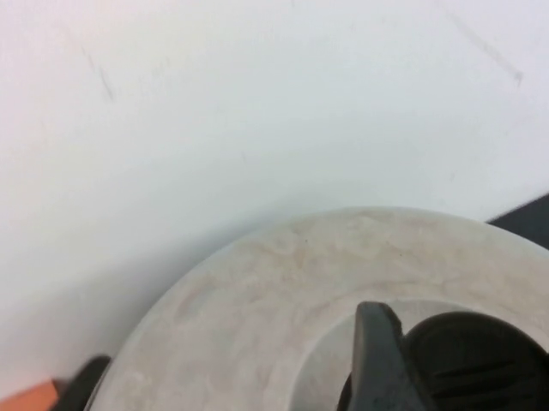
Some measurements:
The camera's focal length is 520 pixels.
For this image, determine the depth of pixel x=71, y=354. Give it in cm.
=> Roughly 36 centimeters.
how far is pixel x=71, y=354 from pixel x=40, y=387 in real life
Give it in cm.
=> Approximately 3 centimeters.
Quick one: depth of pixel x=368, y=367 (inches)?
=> It's 3 inches away.
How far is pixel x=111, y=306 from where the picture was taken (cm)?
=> Pixel x=111, y=306 sits about 34 centimeters away.
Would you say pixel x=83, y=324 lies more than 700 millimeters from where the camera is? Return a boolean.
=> false
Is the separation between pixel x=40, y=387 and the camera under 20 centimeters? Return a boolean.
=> false
